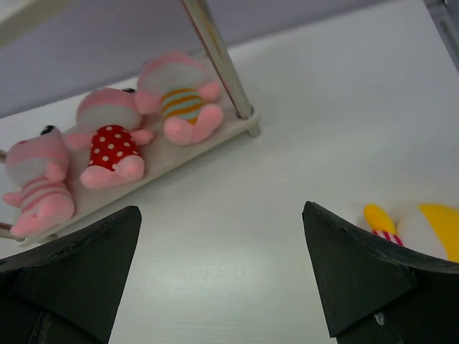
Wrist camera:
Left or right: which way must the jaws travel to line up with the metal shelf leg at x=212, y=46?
left

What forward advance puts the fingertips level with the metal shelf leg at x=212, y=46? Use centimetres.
23.5

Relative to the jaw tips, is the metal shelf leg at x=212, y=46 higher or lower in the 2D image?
higher

